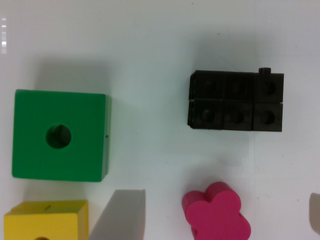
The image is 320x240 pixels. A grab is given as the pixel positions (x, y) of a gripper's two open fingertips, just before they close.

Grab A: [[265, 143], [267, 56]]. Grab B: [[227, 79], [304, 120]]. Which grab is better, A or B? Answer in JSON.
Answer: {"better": "A", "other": "finger_hits_object"}

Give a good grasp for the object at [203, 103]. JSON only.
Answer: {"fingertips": [[227, 142], [229, 60]]}

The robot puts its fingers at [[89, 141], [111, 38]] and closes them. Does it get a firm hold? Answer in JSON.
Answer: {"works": false, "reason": "finger_hits_object"}

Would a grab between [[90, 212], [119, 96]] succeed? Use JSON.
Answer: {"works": false, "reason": "blocked"}

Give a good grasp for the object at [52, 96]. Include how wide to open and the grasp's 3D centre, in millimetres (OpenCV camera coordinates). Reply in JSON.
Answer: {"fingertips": [[11, 130], [124, 137]], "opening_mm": 83, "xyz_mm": [-68, 11, 229]}

